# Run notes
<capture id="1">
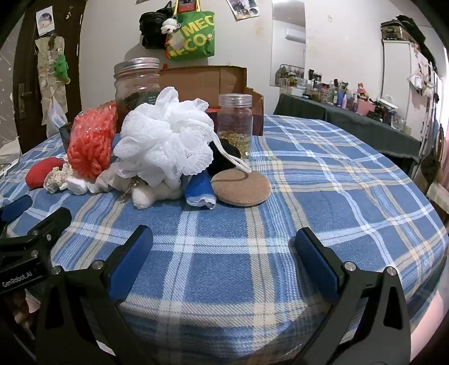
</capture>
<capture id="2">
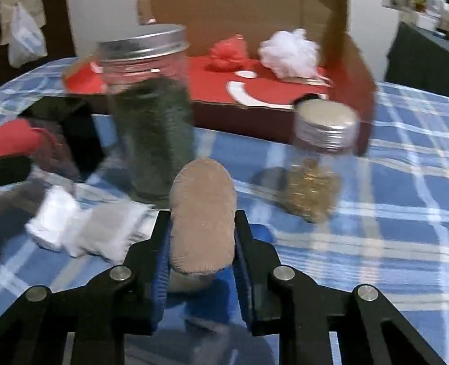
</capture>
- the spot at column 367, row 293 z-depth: 7.1 cm
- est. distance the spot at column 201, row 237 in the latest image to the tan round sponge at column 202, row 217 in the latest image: 0.9 cm
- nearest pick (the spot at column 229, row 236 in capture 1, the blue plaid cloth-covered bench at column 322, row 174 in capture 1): The spot at column 229, row 236 in capture 1
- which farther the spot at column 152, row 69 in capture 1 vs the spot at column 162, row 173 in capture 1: The spot at column 152, row 69 in capture 1
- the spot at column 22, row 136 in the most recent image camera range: 14.6 cm
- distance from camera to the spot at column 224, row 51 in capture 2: 39.2 cm
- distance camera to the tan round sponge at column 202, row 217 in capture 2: 10.1 cm
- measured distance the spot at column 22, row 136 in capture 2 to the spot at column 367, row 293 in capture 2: 20.0 cm
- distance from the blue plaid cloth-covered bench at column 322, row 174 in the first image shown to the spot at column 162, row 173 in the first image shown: 17.5 cm
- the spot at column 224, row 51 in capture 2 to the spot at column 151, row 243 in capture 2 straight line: 37.2 cm
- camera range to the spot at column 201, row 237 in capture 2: 9.5 cm
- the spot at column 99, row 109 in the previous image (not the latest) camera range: 14.6 cm
